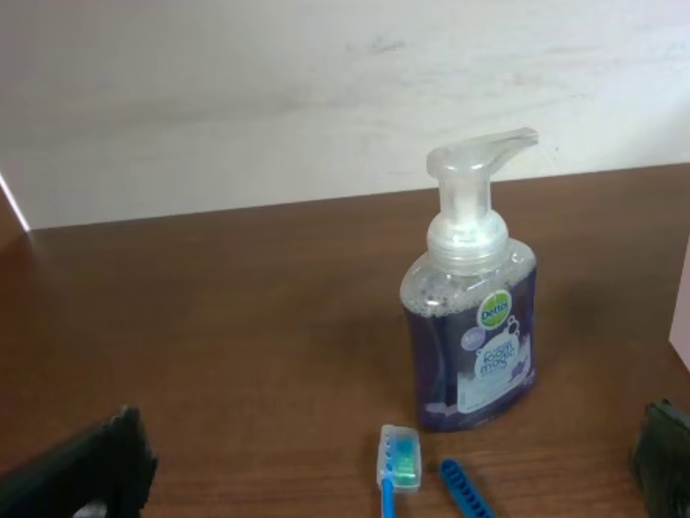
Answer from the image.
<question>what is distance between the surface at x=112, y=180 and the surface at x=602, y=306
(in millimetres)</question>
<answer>Roughly 598 millimetres in a straight line.</answer>
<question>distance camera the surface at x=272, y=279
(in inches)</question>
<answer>About 19.5 inches from the camera.</answer>
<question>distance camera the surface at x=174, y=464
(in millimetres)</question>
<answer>Its depth is about 322 millimetres.</answer>
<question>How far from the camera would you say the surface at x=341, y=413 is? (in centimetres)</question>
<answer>Estimated at 33.1 centimetres.</answer>
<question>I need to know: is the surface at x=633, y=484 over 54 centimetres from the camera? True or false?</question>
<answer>False.</answer>
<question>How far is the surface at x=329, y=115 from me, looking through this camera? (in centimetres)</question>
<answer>59.3 centimetres, roughly.</answer>
